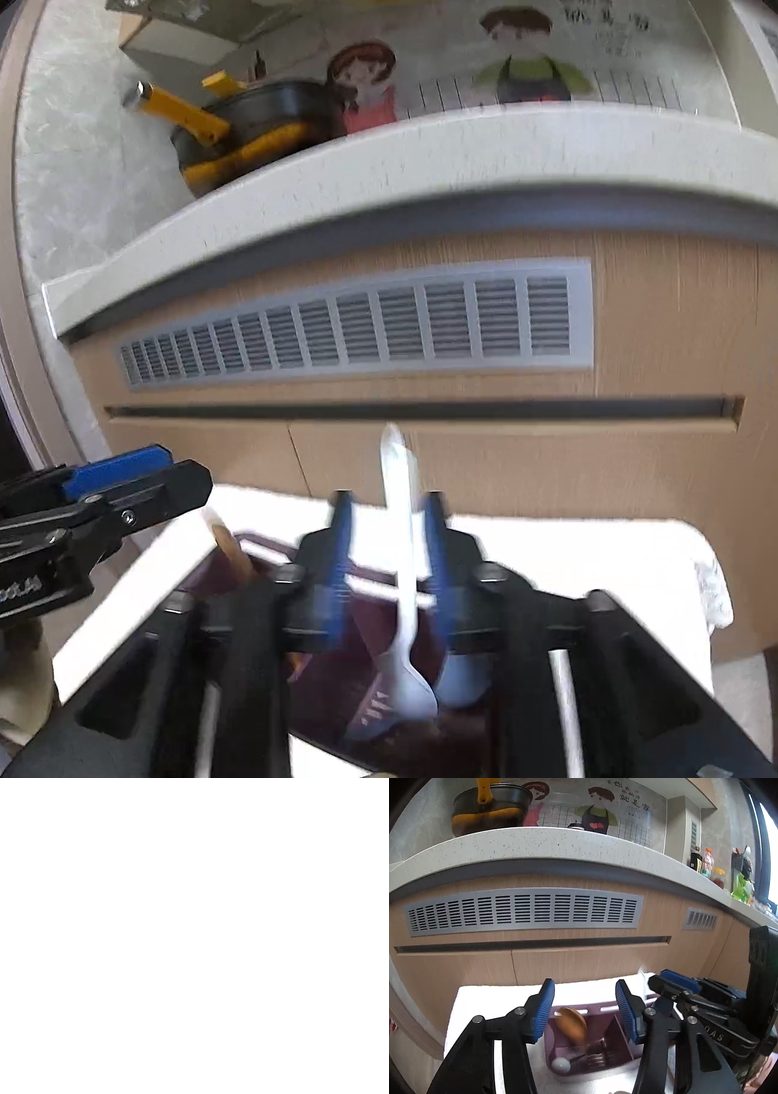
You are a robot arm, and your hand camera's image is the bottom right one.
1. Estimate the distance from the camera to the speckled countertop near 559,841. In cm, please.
approx. 19.5 centimetres
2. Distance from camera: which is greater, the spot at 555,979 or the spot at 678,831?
the spot at 678,831
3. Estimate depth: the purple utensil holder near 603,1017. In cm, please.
approx. 18.2 centimetres
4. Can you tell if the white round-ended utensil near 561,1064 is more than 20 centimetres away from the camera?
no
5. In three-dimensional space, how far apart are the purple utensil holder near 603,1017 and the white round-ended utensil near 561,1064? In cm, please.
approx. 8.7 centimetres
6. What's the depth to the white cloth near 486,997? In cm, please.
approx. 27.2 centimetres
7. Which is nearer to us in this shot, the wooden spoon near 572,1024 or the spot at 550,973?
the wooden spoon near 572,1024
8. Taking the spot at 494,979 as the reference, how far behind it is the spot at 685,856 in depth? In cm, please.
approx. 36.6 centimetres
